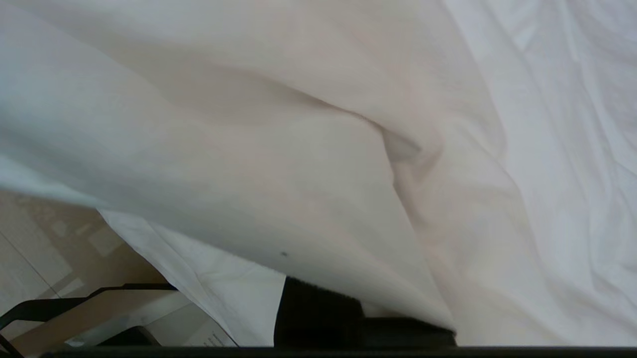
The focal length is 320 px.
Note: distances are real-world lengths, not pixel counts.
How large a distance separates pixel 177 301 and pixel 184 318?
0.111 ft

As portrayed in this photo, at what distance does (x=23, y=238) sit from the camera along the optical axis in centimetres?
79.1

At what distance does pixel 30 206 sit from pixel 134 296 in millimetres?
495

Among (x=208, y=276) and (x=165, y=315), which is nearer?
(x=208, y=276)

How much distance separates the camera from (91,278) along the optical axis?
2.571 feet

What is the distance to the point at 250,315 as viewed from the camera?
32.2cm

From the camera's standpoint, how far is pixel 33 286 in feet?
2.514

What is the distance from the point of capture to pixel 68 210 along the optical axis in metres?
0.819

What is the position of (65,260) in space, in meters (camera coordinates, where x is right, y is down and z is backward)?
(-0.626, 0.199, -0.786)

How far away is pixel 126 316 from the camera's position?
0.555 m

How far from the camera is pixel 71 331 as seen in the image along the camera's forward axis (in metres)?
0.535

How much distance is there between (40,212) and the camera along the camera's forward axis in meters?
0.811

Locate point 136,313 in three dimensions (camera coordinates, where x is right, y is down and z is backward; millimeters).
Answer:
(-321, 234, -561)

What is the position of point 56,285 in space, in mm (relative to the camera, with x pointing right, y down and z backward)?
(-637, 256, -772)

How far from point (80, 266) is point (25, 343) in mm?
297

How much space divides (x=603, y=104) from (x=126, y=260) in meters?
0.969

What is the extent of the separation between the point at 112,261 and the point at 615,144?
98.9 centimetres

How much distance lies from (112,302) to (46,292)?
1.192 ft

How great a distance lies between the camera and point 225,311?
0.335m
